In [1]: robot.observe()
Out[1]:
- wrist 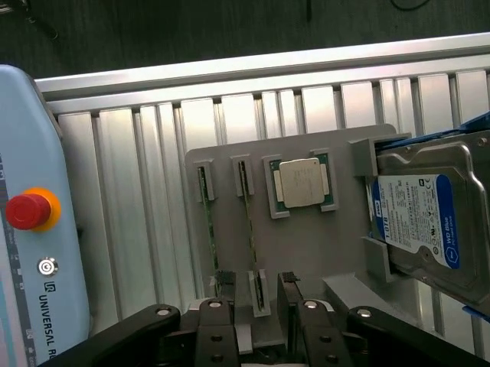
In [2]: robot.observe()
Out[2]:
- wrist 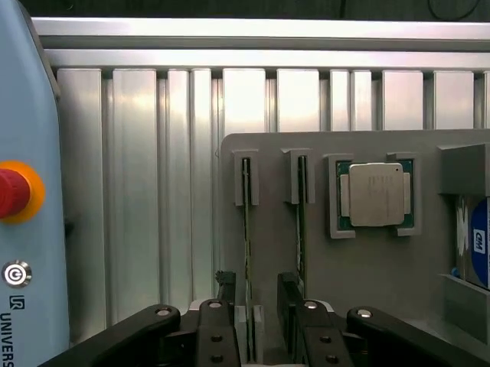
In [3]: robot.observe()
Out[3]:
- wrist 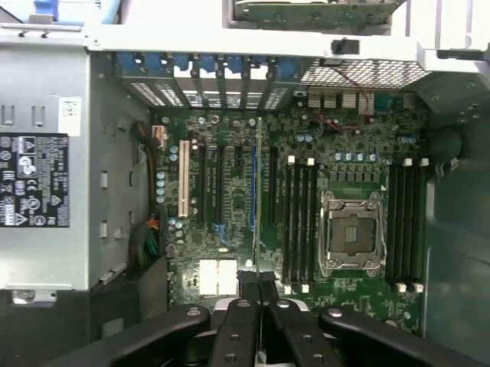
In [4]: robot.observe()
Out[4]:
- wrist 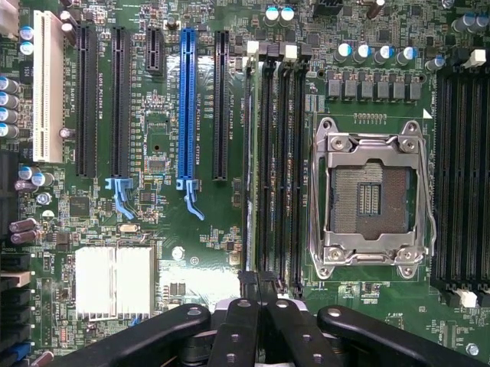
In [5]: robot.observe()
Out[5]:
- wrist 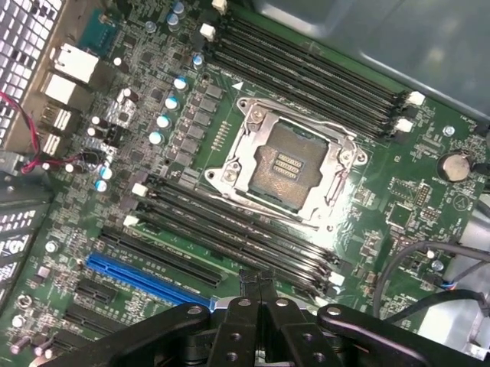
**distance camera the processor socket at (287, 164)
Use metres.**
0.215 m

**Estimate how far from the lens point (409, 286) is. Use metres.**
0.223 m

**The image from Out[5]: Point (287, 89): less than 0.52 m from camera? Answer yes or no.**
Yes

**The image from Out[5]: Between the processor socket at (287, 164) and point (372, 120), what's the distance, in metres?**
0.068 m

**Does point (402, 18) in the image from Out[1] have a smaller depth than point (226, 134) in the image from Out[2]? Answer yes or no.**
No

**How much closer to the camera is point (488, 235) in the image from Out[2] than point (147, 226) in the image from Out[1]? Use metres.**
0.109 m

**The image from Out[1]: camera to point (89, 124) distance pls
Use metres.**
0.290 m

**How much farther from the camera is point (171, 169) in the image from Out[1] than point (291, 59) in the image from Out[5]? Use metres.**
0.084 m

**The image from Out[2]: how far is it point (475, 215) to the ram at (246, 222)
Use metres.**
0.152 m

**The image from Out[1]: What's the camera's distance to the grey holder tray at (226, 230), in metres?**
0.290 m

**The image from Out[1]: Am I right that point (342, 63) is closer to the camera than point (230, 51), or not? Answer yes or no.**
Yes

